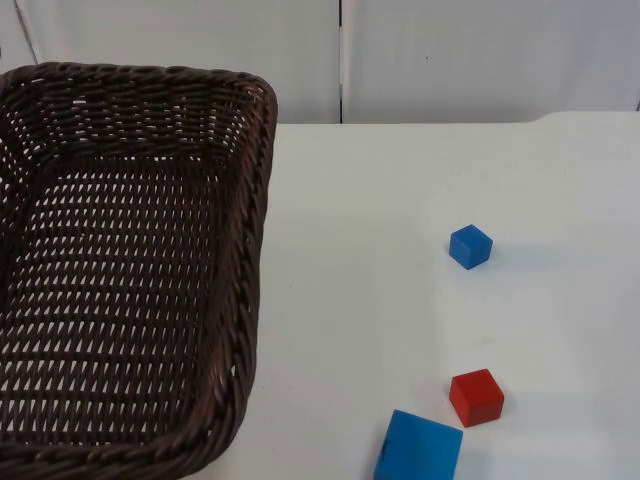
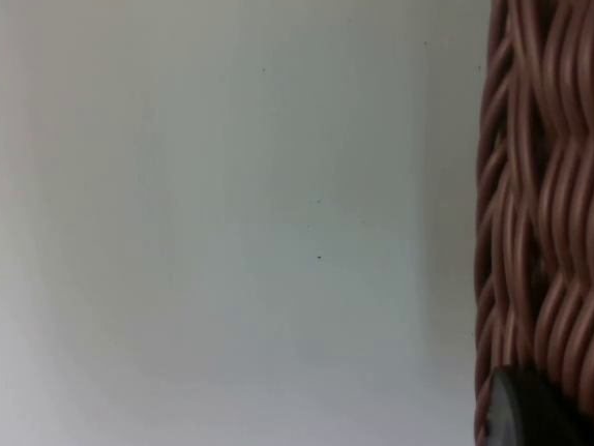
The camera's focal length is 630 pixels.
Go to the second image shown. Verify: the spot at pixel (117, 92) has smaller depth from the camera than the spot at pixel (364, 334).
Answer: yes
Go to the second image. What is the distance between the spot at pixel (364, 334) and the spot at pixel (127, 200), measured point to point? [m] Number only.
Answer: 0.128
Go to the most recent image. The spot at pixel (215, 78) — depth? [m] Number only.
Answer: 0.274
